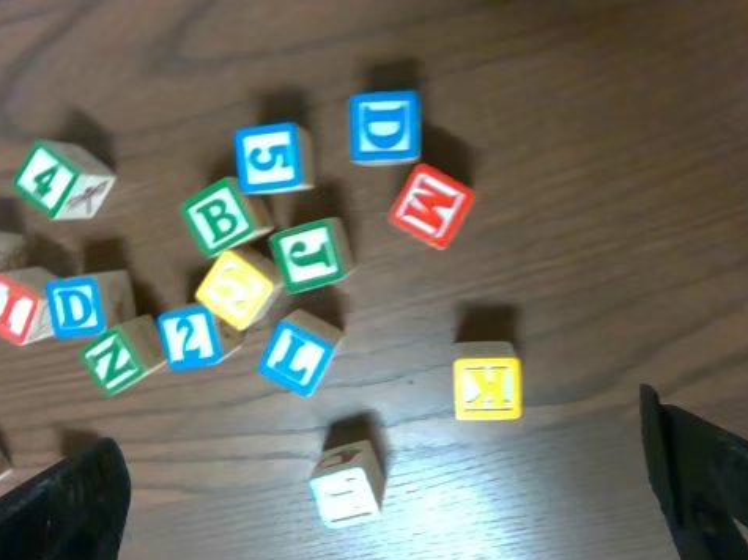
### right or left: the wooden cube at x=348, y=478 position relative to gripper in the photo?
left

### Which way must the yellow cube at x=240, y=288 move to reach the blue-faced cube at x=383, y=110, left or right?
right

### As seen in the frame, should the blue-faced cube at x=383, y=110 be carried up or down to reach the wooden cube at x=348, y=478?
down

